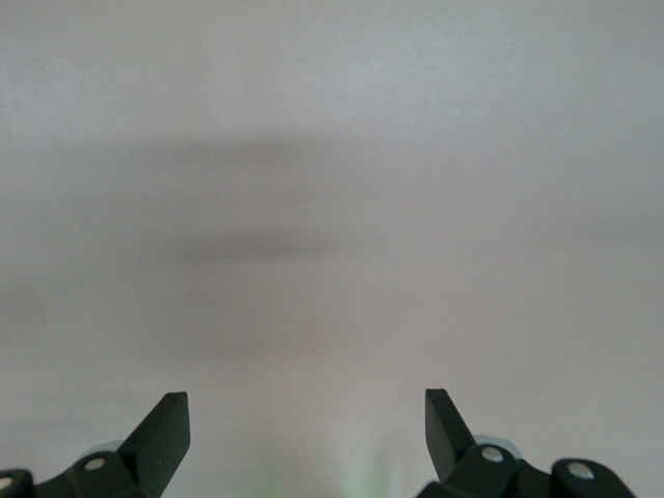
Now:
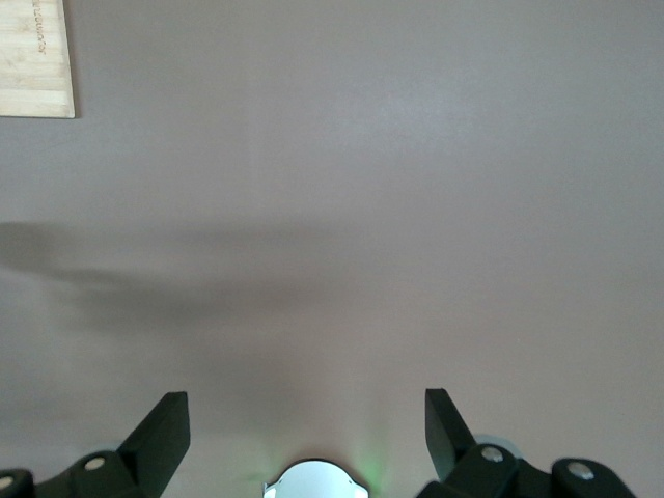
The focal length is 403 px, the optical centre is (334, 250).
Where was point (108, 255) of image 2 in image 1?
[52, 312]
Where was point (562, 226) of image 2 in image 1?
[603, 275]
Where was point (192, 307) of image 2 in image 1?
[161, 368]
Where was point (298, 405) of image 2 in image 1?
[289, 465]
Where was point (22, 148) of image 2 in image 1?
out of view
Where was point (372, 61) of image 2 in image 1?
[379, 73]
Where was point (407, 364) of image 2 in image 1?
[413, 423]
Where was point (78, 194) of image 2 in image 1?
[4, 240]
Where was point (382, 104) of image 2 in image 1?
[391, 129]
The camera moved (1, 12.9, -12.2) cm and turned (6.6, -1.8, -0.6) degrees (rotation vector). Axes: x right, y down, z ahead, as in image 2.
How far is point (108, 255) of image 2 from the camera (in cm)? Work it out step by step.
Same point in image 1: (52, 312)
Lens distortion: small
With the camera's turn undone = (52, 312) rotated by (-6.6, 1.8, 0.6) degrees = (63, 356)
Parallax in y = 356 - 255 = 101 px
Pixels from centre = 356 - 250 = 106 px
Depth = (focal length · move down - pixels from centre · move ahead) / parallax = (403 · 12.9 - 106 · (-12.2)) / 101 = (5198.7 - (-1293.2)) / 101 = 6491.9 / 101 = 64.3 cm
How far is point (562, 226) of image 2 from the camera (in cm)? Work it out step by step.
Same point in image 1: (603, 275)
Lens distortion: small
With the camera's turn undone = (603, 275) rotated by (-6.6, 1.8, 0.6) degrees = (625, 326)
Parallax in y = 326 - 226 = 100 px
Pixels from centre = 326 - 250 = 76 px
Depth = (focal length · move down - pixels from centre · move ahead) / parallax = (403 · 12.9 - 76 · (-12.2)) / 100 = (5198.7 - (-927.2)) / 100 = 6125.9 / 100 = 61.3 cm
